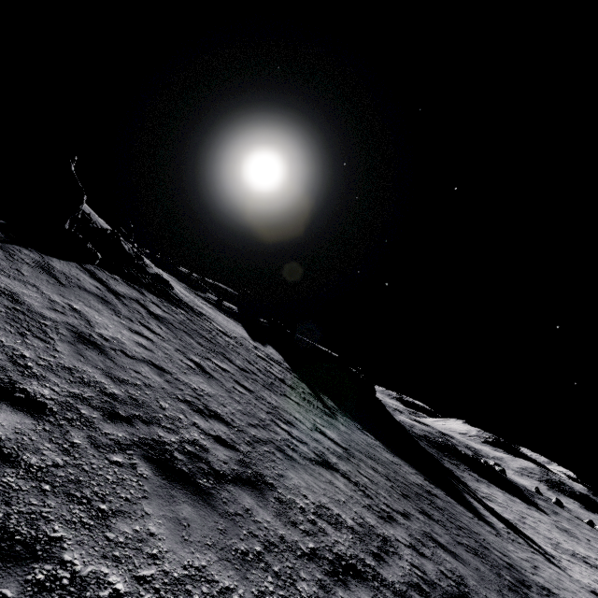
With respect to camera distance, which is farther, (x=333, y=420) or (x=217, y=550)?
(x=333, y=420)

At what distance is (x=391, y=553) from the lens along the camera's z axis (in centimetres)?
670

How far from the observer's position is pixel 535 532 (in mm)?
24094

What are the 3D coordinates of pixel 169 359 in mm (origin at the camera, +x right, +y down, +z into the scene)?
(-4024, 1874, 9297)

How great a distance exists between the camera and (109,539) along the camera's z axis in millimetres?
3148

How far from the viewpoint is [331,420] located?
16.2 m

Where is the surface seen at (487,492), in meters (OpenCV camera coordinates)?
(19.82, 20.41, 31.47)

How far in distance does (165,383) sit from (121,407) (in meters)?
2.11

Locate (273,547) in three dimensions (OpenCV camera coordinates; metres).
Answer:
(-0.39, 3.78, 4.55)

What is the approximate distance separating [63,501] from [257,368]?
1354cm

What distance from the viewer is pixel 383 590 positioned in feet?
17.2

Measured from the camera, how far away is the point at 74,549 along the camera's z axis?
285 centimetres

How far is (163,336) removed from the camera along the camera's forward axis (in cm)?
1116

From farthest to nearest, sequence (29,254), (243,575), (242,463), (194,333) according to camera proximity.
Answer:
(194,333), (29,254), (242,463), (243,575)

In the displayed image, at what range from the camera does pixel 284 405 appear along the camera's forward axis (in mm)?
12984

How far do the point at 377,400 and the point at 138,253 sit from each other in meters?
34.4

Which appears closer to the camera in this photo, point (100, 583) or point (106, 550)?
point (100, 583)

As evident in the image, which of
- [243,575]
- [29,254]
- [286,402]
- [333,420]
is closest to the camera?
[243,575]

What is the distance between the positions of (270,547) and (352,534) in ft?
9.04

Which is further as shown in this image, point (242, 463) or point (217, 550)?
point (242, 463)

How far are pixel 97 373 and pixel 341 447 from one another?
9924 mm

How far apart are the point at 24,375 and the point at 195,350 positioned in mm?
7518

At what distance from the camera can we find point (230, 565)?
3.77 metres
